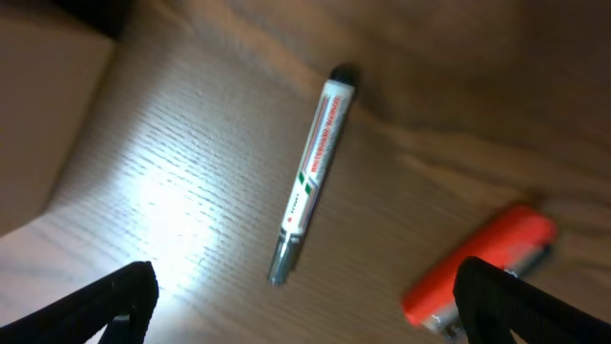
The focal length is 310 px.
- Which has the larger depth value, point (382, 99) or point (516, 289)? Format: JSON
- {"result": "point (382, 99)"}
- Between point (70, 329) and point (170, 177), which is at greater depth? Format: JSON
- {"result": "point (170, 177)"}
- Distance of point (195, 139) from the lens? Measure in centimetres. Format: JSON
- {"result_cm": 19.0}
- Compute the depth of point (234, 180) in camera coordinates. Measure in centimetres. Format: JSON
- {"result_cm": 19.7}
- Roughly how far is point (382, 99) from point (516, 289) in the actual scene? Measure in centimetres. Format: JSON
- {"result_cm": 13.0}
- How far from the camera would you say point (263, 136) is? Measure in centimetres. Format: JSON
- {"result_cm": 18.9}
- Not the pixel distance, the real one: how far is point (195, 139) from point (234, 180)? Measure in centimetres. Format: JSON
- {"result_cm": 3.4}
